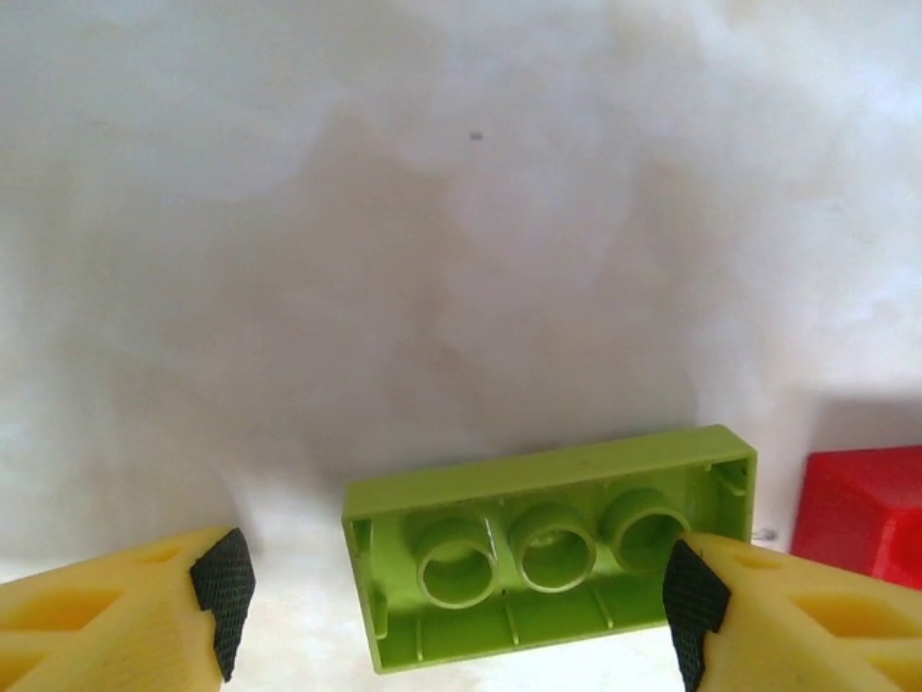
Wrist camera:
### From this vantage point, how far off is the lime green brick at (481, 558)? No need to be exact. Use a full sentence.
The depth at the lime green brick at (481, 558) is 9 centimetres.

